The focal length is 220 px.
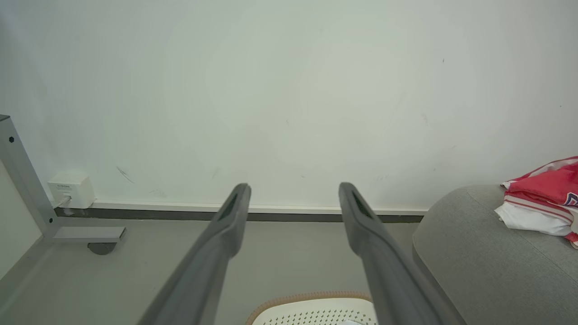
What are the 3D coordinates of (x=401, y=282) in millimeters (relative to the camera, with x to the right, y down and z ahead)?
(31, 31, 61)

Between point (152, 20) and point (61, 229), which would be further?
point (61, 229)

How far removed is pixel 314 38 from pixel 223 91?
0.264 m

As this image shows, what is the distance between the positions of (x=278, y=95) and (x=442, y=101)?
504 millimetres

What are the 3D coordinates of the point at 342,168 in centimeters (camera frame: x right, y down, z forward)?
(18.1, -1.4, 74.5)

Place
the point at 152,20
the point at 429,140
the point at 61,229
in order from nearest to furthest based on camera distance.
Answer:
1. the point at 152,20
2. the point at 61,229
3. the point at 429,140

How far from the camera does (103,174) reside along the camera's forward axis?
645 millimetres

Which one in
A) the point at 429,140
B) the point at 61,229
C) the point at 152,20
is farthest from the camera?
the point at 429,140

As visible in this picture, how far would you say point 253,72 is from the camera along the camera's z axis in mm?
560

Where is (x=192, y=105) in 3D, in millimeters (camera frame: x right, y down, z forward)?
(-257, -177, 581)

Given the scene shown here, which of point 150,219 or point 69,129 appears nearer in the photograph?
point 69,129

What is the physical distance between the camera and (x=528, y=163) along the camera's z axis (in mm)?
839

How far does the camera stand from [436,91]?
644 mm

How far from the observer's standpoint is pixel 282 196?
0.774 metres

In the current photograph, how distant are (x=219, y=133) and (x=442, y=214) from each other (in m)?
0.646

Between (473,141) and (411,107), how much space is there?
304mm

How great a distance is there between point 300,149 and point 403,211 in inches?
20.34

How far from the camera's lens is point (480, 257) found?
1.500ft

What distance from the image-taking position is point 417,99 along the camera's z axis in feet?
2.133

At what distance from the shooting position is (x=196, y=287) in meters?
0.062

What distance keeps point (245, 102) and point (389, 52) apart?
40.5 centimetres

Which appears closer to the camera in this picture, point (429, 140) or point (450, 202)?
point (450, 202)

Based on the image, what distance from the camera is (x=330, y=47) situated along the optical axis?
553 mm
